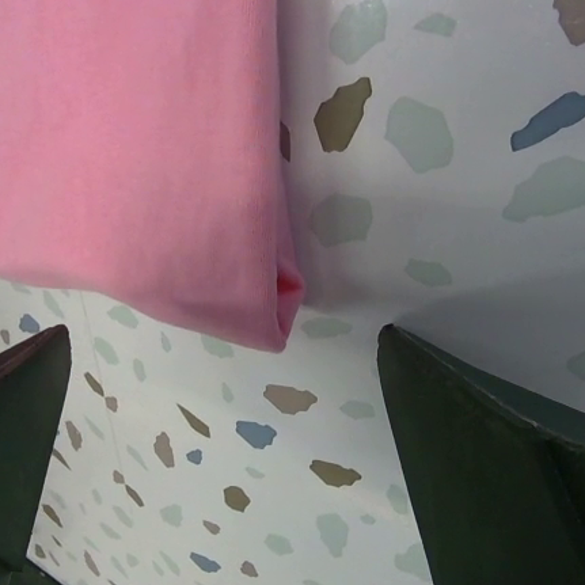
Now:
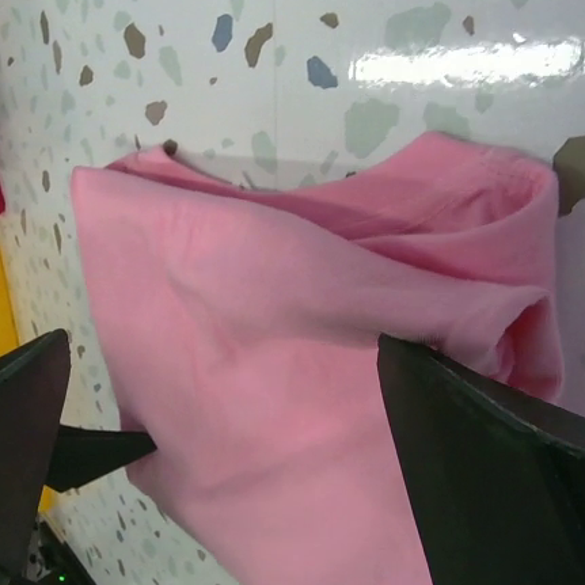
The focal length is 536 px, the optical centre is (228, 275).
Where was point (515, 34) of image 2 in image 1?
out of view
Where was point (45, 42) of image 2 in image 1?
out of view
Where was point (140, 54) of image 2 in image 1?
out of view
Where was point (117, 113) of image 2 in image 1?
out of view
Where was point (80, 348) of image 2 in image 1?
out of view
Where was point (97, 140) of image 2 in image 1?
out of view
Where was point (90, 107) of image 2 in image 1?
out of view
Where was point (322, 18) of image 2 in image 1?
out of view
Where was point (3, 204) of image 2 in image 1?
out of view
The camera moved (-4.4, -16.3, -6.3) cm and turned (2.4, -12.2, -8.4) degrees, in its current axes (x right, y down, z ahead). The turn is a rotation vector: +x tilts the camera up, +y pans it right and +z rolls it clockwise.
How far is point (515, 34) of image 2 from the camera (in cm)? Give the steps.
In image 1: out of view, so can't triangulate
Depth ≈ 14.1 cm
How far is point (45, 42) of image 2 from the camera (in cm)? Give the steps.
In image 1: out of view, so can't triangulate
Depth ≈ 35.5 cm
